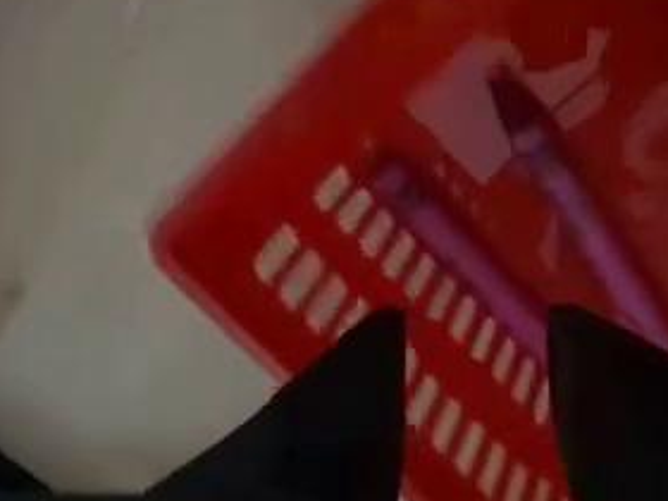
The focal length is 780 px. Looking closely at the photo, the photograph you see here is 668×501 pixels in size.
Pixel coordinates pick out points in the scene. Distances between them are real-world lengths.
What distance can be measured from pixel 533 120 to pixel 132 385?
15.4cm

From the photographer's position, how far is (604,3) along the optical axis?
143mm

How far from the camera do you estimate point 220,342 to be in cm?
22.7

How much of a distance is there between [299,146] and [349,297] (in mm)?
32

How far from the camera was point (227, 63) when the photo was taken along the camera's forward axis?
18.1 cm

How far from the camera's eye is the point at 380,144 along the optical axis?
0.17 metres

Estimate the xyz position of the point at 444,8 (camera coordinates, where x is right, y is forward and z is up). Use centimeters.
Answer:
(1.8, 12.4, 4.0)

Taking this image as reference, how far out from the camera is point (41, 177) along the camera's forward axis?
219 millimetres

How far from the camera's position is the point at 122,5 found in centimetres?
18.3

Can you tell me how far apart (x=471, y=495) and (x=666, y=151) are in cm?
8.1

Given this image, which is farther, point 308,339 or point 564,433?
point 308,339

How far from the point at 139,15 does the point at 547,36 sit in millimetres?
94

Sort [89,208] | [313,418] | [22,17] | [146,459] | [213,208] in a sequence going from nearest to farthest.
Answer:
[313,418] → [213,208] → [22,17] → [89,208] → [146,459]

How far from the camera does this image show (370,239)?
0.559 feet

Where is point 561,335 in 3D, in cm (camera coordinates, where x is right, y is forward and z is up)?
(2.8, 9.4, -1.1)

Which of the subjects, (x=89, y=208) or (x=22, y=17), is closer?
(x=22, y=17)

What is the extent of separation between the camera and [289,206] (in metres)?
0.16

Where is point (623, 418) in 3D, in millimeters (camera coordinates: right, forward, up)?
(29, 75, -17)

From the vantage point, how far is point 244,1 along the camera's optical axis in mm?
172

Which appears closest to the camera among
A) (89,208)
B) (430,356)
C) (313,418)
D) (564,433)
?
(313,418)

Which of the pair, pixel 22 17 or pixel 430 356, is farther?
pixel 22 17

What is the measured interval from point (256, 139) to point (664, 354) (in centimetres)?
6.7

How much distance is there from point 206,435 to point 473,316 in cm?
10.9
